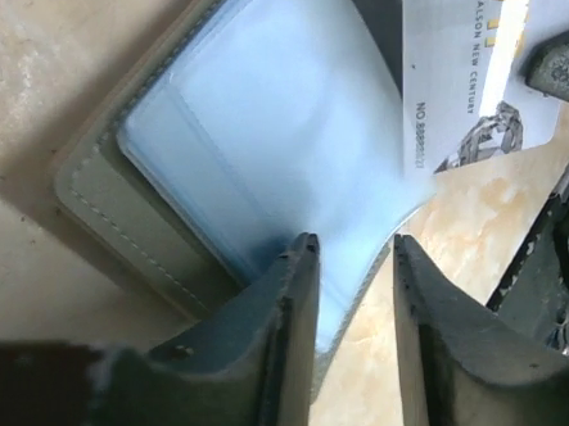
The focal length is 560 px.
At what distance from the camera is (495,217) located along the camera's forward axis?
0.25m

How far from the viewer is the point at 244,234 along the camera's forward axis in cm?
14.0

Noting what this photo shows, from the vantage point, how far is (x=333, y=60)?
14.8 cm

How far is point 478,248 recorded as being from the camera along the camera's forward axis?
243mm

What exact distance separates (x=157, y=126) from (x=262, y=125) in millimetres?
28

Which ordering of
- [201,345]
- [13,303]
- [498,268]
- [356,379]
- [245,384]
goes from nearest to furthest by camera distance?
1. [245,384]
2. [201,345]
3. [13,303]
4. [356,379]
5. [498,268]

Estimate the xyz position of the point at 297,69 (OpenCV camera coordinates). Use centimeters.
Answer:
(0.4, -3.6, 14.0)

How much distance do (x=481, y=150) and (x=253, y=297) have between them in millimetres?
106

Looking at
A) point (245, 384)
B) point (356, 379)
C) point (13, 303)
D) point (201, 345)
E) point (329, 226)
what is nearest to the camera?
point (245, 384)

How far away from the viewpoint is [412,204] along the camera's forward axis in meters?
0.19

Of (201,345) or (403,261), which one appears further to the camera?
(403,261)

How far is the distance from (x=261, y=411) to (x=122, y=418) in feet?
0.11

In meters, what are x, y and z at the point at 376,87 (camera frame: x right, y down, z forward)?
(0.028, -0.037, 0.162)

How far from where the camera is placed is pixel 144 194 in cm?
12.5

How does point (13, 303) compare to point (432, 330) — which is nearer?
point (432, 330)

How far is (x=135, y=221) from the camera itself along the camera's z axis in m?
0.12

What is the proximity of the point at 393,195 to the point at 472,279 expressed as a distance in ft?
0.28

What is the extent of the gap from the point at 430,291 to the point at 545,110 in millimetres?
101

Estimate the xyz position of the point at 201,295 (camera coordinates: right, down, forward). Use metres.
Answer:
(-0.019, 0.020, 0.138)

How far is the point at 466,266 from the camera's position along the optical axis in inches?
9.30

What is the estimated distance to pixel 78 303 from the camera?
0.12m
